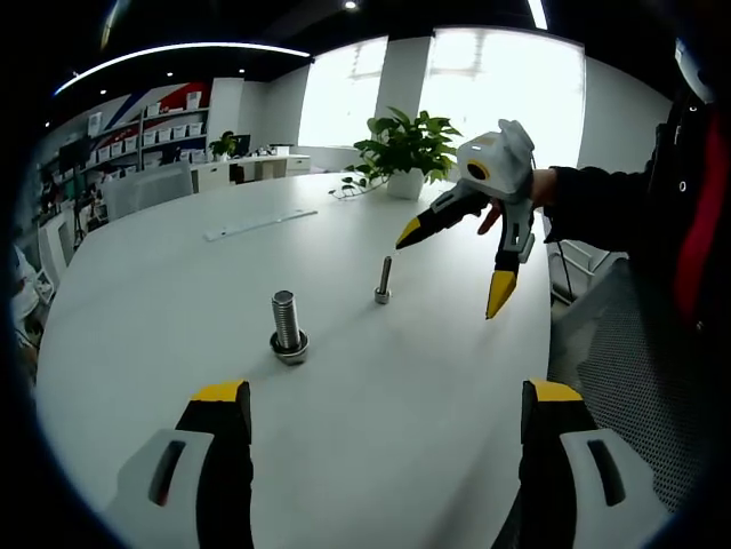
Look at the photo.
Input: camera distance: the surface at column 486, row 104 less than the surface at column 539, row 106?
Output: No.
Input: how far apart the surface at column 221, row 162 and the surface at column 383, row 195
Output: 7.7 feet.
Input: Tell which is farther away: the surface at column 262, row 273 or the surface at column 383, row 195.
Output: The surface at column 383, row 195.
